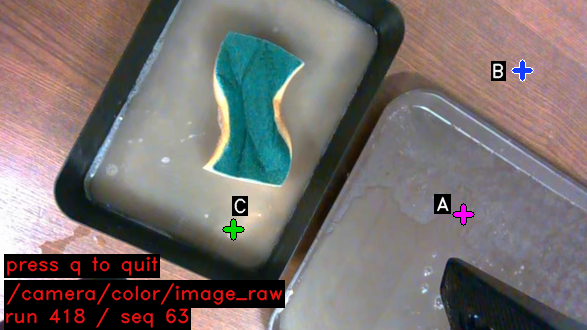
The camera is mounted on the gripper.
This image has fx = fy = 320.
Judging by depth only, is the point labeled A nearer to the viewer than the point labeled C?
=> Nope
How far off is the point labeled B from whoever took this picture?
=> 343 millimeters
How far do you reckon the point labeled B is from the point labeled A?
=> 167 millimeters
